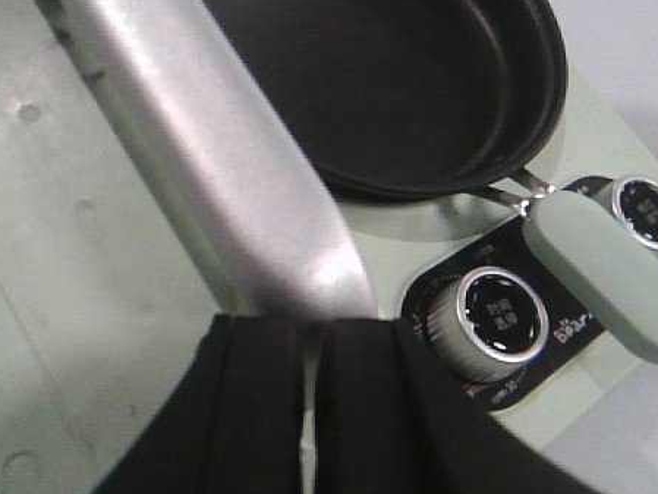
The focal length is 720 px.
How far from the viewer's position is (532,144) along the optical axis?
0.888 feet

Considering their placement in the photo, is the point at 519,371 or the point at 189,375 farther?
the point at 519,371

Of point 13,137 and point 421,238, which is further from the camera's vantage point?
point 421,238

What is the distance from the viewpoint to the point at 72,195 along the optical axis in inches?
6.22

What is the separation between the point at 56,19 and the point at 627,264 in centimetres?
18.2

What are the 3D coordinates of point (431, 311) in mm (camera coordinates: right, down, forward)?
(33, 21, 237)

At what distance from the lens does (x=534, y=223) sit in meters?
0.236

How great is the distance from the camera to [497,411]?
9.25 inches

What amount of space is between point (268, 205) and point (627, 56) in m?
0.383

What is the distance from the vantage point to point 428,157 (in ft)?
0.888

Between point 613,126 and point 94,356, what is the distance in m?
0.251

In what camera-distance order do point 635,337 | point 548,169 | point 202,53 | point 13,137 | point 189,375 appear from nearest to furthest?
point 189,375, point 202,53, point 13,137, point 635,337, point 548,169

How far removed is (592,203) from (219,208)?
0.525ft

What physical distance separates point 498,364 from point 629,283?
4.9cm

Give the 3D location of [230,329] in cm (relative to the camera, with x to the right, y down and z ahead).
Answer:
(-1.5, 1.2, 10.9)

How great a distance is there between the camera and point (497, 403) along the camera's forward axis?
0.235 metres

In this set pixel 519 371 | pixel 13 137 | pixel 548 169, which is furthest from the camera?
pixel 548 169

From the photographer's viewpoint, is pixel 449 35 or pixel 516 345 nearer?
pixel 516 345

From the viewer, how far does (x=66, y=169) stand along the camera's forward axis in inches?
6.29

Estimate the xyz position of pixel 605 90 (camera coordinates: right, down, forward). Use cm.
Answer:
(16.2, -9.2, 41.8)

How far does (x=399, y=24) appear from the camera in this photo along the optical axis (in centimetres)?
30.4

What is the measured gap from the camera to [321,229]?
0.128 metres

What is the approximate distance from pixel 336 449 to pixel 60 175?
0.334ft
